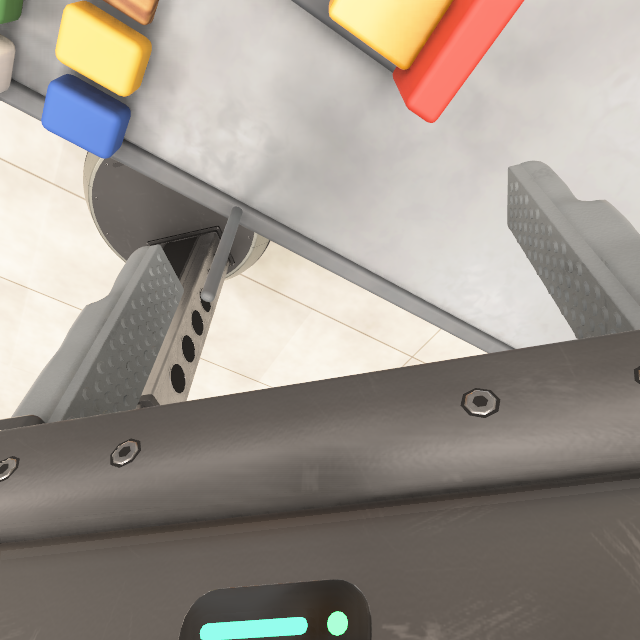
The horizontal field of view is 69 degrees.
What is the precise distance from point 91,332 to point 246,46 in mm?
497

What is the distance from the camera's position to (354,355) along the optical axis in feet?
6.575

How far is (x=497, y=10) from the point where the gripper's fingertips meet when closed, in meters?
0.274

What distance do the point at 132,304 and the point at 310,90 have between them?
1.597ft

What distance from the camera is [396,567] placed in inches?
1.80

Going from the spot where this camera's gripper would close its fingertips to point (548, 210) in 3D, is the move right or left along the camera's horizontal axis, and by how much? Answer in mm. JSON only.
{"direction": "right", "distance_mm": 52}

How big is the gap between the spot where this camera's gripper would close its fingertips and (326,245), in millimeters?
524

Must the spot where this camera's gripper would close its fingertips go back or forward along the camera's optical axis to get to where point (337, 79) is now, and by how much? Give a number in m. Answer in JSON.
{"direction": "forward", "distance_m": 0.379}

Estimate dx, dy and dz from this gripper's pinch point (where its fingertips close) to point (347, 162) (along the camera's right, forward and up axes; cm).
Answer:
(3.2, 44.0, 17.4)

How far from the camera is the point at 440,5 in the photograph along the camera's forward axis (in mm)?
355

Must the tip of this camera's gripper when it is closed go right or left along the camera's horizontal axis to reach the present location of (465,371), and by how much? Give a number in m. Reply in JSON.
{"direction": "right", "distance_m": 0.017}

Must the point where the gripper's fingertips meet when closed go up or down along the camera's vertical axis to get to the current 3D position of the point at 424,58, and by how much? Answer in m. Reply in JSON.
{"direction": "up", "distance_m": 0.177}

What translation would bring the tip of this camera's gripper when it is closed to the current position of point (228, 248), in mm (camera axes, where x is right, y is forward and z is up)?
(-111, 393, 56)

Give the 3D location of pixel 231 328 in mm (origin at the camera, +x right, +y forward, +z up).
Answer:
(-369, 1918, -35)

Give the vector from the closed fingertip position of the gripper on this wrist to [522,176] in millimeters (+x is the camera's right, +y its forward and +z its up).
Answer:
(53, -23, 12)

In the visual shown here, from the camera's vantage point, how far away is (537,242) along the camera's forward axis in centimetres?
11.8

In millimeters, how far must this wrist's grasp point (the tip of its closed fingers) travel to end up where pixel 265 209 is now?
505

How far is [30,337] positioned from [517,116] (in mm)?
2070

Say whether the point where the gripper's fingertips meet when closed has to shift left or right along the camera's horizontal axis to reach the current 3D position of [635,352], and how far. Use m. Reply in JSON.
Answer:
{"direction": "right", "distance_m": 0.037}

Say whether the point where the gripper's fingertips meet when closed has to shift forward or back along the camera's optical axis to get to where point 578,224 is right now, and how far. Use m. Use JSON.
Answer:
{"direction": "back", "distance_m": 0.047}
